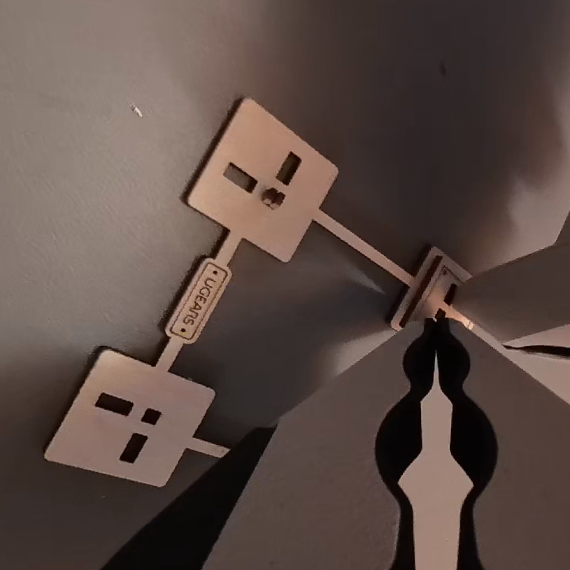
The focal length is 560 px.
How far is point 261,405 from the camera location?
14.6 centimetres

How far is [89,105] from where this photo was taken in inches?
4.84

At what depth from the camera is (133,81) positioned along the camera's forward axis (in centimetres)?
12.5

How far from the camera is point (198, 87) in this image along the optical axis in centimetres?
12.9

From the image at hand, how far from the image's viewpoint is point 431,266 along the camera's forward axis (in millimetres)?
155

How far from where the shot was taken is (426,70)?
146mm

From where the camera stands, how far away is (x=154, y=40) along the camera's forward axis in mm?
125
